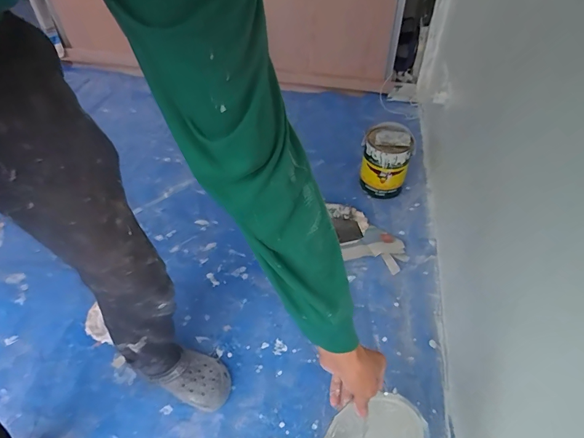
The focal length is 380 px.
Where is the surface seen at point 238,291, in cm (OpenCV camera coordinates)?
(-14.8, 20.5, 107.9)

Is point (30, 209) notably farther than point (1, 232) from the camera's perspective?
No

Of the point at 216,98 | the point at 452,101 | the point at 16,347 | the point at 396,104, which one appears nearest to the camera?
the point at 216,98

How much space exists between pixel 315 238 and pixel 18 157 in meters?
0.355

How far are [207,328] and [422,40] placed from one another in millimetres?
1424

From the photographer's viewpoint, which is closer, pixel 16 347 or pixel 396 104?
pixel 16 347

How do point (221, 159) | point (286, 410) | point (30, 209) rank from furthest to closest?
point (286, 410) > point (30, 209) > point (221, 159)

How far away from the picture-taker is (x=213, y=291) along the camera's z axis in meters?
1.074

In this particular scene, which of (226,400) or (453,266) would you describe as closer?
(226,400)

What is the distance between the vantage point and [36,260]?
1.172 metres

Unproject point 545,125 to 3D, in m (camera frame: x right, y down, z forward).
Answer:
(0.553, -0.205, 0.797)

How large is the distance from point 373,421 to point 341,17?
157.4 cm

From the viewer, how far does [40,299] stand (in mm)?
1099

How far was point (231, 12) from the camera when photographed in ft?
0.772

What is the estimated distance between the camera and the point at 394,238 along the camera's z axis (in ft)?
3.827

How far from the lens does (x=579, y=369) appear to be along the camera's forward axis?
89.8 centimetres

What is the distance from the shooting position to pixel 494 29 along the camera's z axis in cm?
92.2

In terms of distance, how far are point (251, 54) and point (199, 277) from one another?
92.1cm

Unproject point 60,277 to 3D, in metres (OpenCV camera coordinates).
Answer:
(-0.649, 0.165, 1.120)

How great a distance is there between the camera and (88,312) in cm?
101.8

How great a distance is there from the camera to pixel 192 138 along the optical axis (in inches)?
13.08

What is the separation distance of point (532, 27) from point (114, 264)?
815mm

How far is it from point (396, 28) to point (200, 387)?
149.6 centimetres
